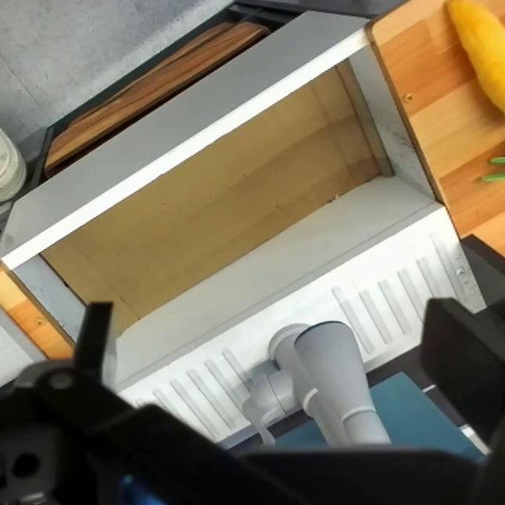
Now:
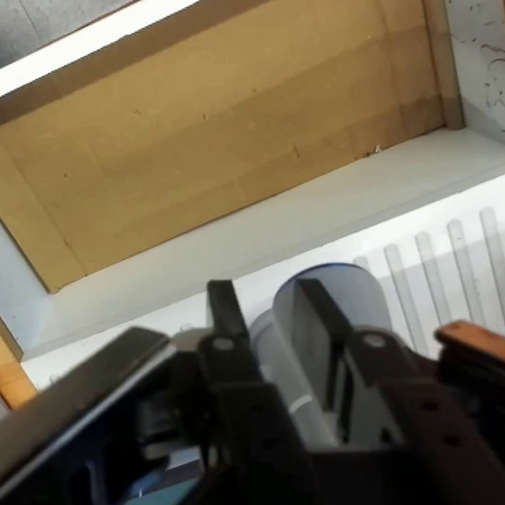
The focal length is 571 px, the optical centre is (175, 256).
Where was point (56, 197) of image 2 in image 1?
[112, 269]
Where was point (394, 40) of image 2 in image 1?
[335, 125]
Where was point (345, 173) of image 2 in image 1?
[316, 218]
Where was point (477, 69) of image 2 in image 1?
[393, 144]
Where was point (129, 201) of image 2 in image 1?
[165, 263]
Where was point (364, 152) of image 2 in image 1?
[327, 200]
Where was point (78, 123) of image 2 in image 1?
[122, 217]
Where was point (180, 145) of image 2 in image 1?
[196, 219]
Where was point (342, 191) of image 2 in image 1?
[316, 234]
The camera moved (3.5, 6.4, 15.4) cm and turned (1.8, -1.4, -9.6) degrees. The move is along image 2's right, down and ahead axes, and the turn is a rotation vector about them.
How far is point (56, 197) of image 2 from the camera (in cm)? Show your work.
In image 1: (112, 269)
Lens distortion: small
With the camera's turn undone = (112, 269) rotated by (-1.8, 1.4, 9.6) degrees = (123, 277)
Parallax in y = 277 - 197 = 80 px
Pixels from centre = 277 - 256 = 21 px
Depth = (focal length * move down - pixels from centre * move ahead) / parallax = (571 * 6.4 - 21 * 15.4) / 80 = (3654.4 - 323.4) / 80 = 3331 / 80 = 41.6 cm
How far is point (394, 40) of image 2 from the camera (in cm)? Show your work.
In image 1: (335, 125)
Lens distortion: small
With the camera's turn undone = (335, 125) rotated by (-1.8, 1.4, 9.6) degrees = (367, 172)
Parallax in y = 172 - 40 = 132 px
Pixels from centre = 172 - 256 = -84 px
Depth = (focal length * move down - pixels from centre * move ahead) / parallax = (571 * 6.4 - (-84) * 15.4) / 132 = (3654.4 - (-1293.6)) / 132 = 4948 / 132 = 37.5 cm
